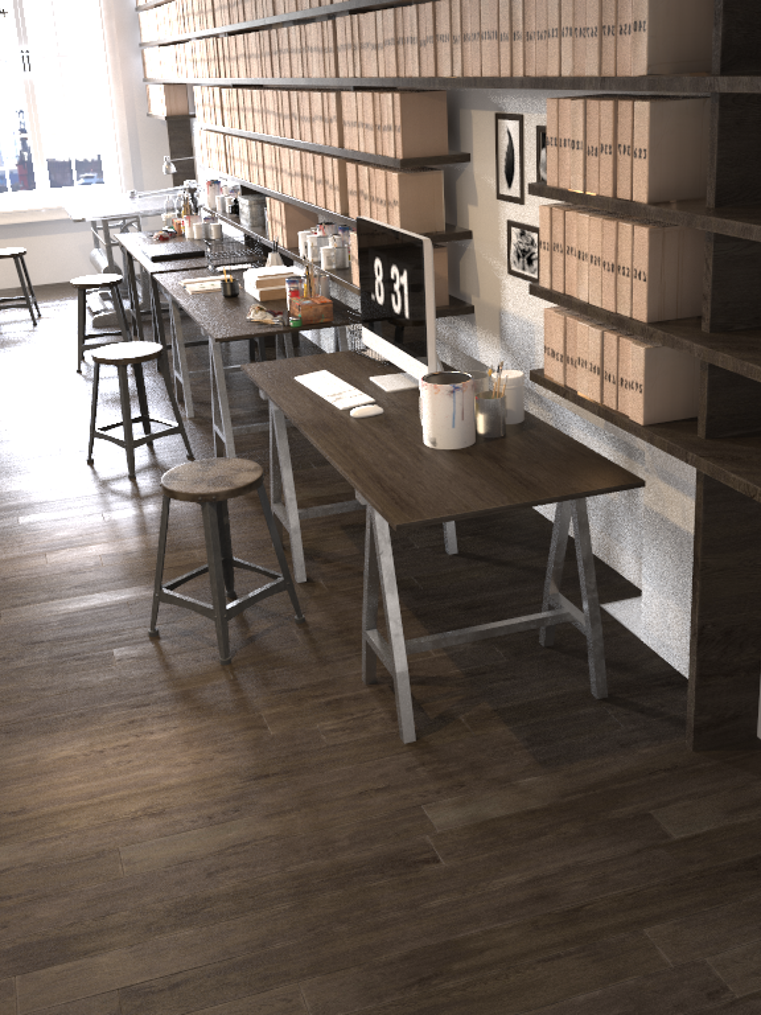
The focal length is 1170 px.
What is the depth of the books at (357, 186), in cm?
476.2
